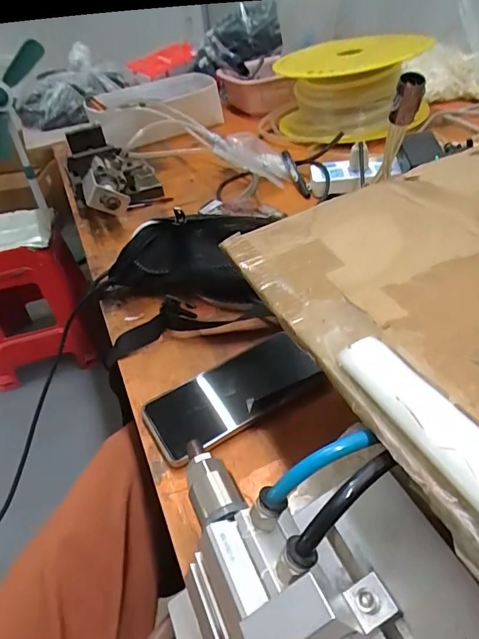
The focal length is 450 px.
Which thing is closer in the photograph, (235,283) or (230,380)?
(230,380)

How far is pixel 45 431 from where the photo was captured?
176.7 centimetres

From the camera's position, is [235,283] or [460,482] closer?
[460,482]

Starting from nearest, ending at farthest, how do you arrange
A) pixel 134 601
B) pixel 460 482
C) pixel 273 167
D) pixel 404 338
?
pixel 460 482 → pixel 404 338 → pixel 134 601 → pixel 273 167

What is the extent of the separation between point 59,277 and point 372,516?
1.339 m

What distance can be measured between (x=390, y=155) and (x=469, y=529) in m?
0.340

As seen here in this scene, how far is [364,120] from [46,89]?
1.049 m

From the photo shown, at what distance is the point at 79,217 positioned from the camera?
788 mm

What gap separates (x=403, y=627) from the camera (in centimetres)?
21.9

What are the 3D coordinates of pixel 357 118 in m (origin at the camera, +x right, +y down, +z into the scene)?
(0.229, -0.390, 0.872)

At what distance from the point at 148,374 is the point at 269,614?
0.297 m

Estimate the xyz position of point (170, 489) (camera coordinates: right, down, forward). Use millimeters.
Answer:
(-55, 134, 354)

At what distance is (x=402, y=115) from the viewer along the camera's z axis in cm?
36.8

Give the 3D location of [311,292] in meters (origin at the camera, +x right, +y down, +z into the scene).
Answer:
(0.048, -0.018, 0.300)

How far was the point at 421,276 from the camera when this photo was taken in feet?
0.970

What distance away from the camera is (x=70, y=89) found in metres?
1.268

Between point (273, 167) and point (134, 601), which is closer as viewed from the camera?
point (134, 601)

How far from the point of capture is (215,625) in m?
0.215

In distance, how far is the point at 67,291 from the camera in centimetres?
143.4

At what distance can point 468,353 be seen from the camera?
234 millimetres

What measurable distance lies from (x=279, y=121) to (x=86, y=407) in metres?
1.277

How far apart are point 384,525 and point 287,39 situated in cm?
120.2

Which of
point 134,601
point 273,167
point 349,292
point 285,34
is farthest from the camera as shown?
point 285,34
